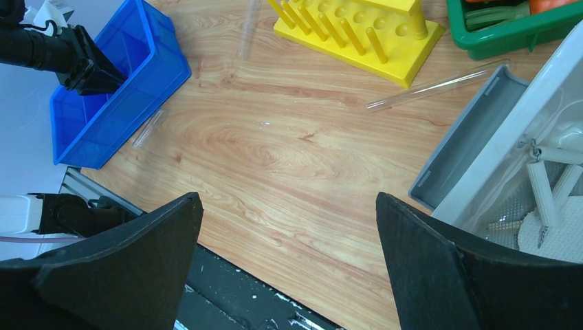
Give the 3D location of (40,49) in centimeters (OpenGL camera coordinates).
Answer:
(-38.4, 17.7, -45.1)

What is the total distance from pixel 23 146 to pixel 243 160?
0.578 meters

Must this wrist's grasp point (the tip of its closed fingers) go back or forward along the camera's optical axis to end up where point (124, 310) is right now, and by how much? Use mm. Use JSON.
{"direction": "back", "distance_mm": 68}

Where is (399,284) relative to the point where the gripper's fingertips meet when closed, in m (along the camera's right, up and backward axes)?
(0.050, -0.030, 0.033)

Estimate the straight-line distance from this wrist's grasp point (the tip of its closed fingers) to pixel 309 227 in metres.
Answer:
0.239

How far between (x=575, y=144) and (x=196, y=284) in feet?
1.578

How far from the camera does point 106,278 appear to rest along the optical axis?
0.239ft

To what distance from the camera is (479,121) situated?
0.633 feet

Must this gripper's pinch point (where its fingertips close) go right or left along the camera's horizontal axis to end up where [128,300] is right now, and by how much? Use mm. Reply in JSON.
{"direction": "left", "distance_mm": 40}

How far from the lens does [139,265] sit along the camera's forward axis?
0.089 meters

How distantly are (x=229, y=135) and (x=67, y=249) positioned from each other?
0.411 m

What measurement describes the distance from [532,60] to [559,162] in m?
0.106

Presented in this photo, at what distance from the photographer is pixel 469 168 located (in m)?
0.172

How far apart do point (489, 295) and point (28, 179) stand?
907 mm

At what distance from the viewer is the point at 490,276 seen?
6.3 centimetres

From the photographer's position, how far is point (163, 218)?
0.105m

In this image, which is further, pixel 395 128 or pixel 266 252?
pixel 266 252

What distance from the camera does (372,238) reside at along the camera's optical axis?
334mm

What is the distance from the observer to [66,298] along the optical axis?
0.060 metres

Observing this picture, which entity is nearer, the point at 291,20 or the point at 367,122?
the point at 367,122

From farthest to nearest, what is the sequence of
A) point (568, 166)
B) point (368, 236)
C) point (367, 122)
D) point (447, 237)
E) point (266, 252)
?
point (266, 252)
point (367, 122)
point (368, 236)
point (568, 166)
point (447, 237)

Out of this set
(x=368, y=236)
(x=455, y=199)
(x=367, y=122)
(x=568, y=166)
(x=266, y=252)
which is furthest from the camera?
(x=266, y=252)

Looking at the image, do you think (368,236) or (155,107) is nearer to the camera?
(368,236)

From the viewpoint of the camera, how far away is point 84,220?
491mm

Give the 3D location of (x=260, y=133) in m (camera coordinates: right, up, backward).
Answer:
(-0.042, 0.046, -0.448)

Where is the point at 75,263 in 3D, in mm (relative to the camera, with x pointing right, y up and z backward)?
(-46, -22, -63)

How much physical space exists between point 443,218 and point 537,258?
0.108 meters
